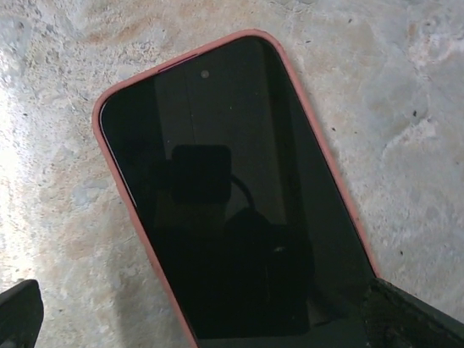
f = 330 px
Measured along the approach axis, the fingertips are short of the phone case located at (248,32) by 58 mm.
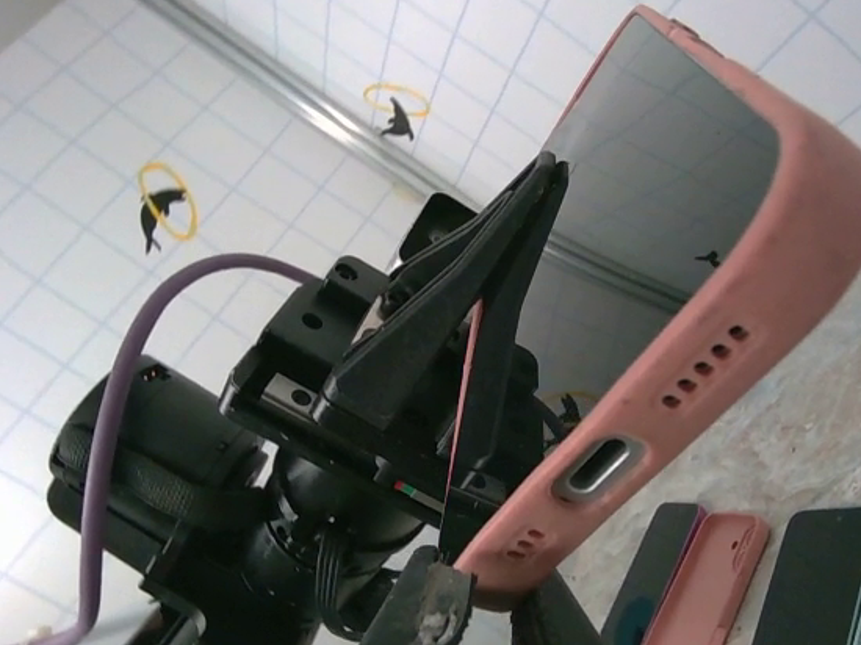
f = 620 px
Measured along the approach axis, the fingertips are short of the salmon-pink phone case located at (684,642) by 243 mm.
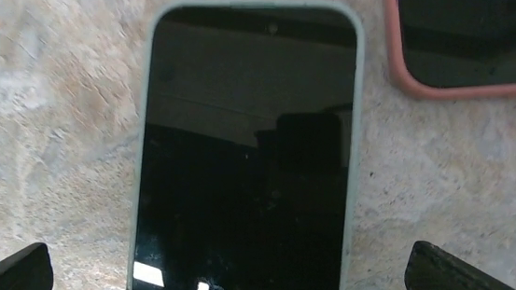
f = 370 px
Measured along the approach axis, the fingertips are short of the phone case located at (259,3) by 59 mm.
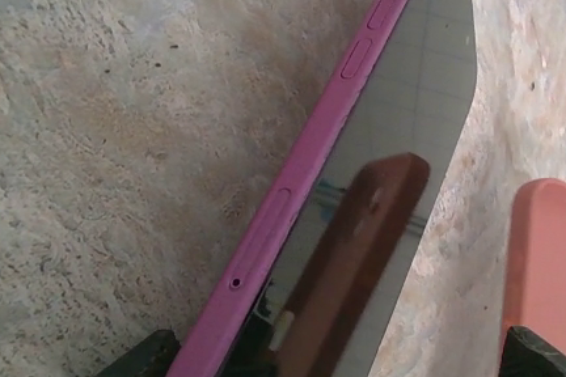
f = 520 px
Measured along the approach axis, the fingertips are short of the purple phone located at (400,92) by 44 mm.
